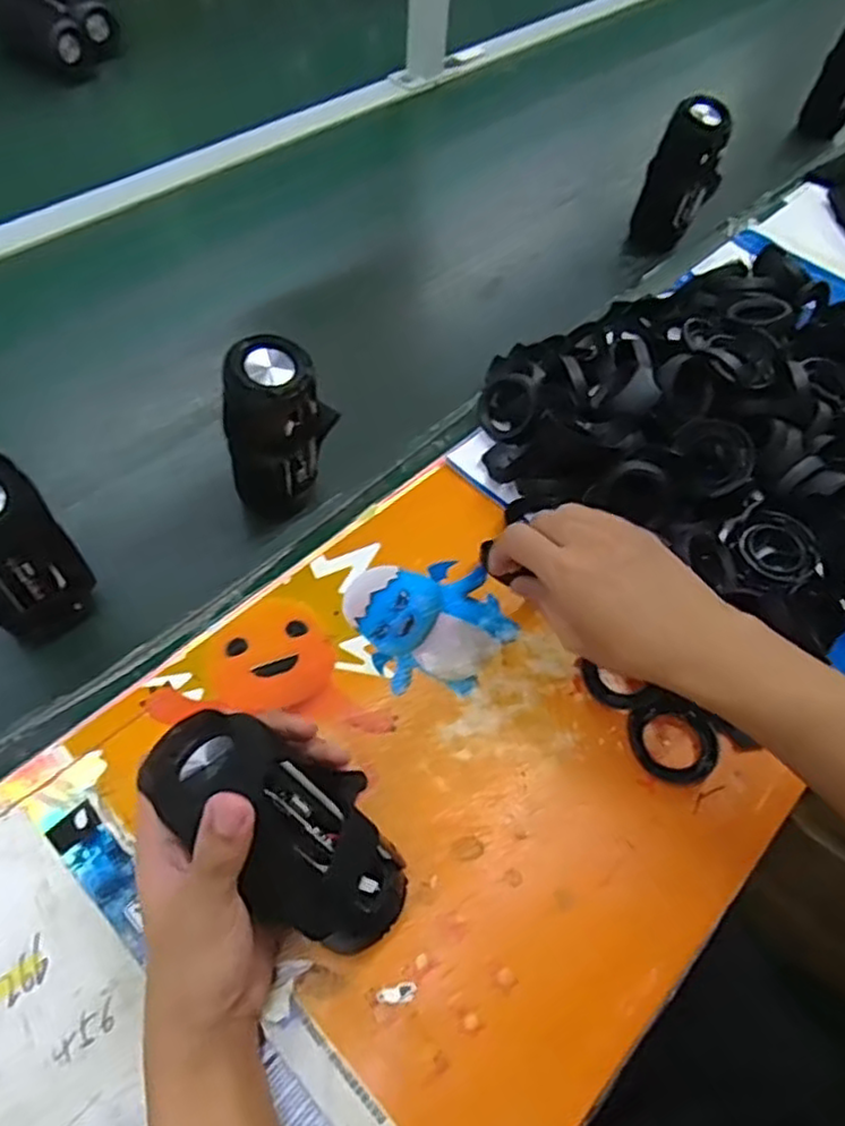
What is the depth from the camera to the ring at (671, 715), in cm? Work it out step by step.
Edges: (628, 740), (719, 740)
Actual size parallel to the image plane: about 6.3 cm
Size in the image = 719 - 628 = 91 px
Focal length: about 730 px
Distance from the camera = focal length * actual size / size in the image = 730 * 6.3 / 91 = 50.5 cm
